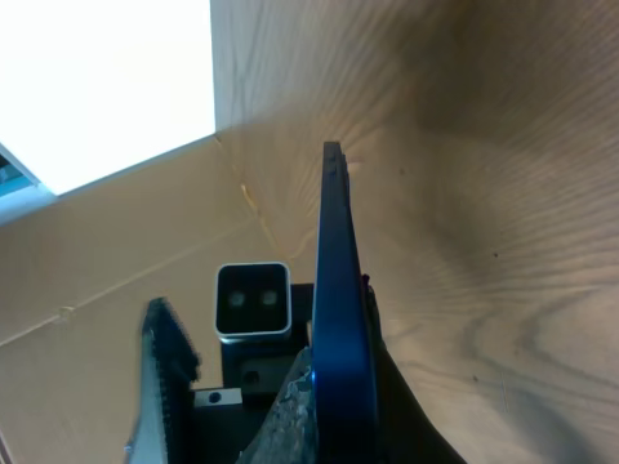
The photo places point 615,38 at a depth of 175 millimeters.
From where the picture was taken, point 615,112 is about 189 millimeters away.
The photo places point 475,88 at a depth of 256 millimeters.
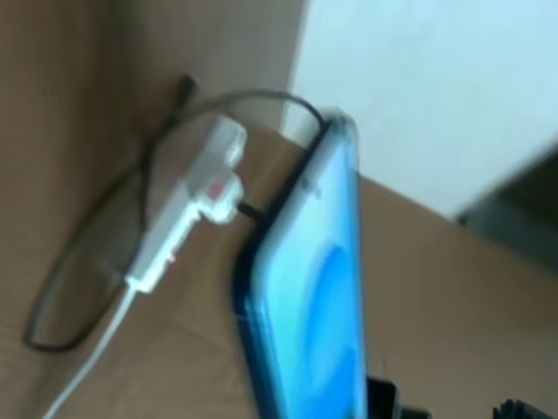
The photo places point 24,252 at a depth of 318 millimeters.
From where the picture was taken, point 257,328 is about 115 millimeters away.
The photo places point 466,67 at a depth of 661 millimeters.
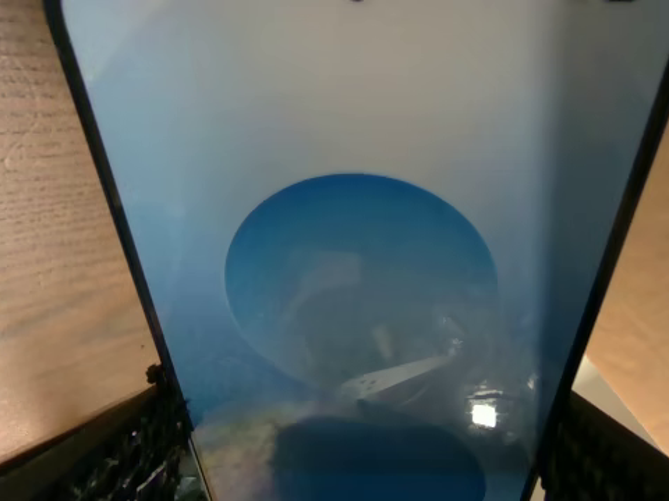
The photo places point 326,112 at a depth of 61 millimeters.
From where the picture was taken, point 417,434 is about 87 millimeters away.
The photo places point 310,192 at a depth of 68 millimeters.
